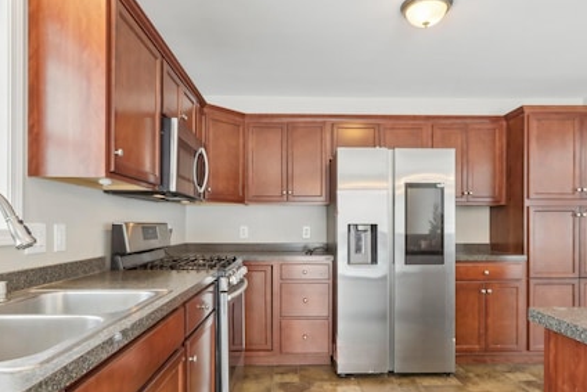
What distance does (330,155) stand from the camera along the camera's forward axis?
355 cm

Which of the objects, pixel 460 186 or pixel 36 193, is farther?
pixel 460 186

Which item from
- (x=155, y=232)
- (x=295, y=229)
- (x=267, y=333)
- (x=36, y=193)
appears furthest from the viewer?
(x=295, y=229)

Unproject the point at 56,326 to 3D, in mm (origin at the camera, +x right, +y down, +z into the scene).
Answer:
(-704, 390, 1116)

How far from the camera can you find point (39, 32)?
1547 mm

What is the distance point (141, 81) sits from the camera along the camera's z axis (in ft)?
5.98

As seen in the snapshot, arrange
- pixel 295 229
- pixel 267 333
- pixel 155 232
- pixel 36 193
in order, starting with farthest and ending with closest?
pixel 295 229, pixel 267 333, pixel 155 232, pixel 36 193

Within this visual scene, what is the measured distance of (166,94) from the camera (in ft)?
7.13

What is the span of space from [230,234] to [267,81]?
1502 mm

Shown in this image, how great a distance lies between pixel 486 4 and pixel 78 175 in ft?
7.92

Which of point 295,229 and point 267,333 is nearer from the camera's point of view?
point 267,333

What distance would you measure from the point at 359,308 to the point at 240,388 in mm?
1070

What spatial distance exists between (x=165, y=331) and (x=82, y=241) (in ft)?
2.93

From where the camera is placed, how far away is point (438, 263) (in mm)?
2962

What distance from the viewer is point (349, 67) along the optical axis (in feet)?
10.4

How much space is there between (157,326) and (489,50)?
9.69 ft

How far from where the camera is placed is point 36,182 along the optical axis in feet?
5.21

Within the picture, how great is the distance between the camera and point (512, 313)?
10.3 feet

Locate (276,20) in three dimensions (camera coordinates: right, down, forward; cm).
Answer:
(-11, -111, 253)

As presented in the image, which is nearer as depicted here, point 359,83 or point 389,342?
point 389,342

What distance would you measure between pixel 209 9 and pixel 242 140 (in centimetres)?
129

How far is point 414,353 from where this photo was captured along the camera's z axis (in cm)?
290

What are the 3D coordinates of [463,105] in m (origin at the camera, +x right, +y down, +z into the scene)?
(1.71, -0.89, 3.88)
